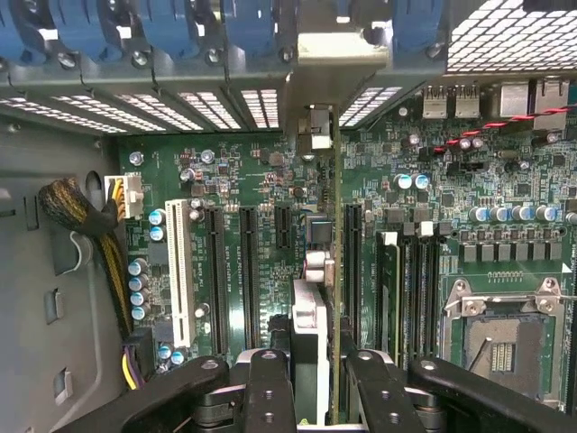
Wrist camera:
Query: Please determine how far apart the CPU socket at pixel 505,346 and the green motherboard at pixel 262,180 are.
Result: 0.184 meters
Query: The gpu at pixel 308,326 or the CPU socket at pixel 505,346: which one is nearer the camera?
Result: the gpu
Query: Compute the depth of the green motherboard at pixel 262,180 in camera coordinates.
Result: 0.210 meters
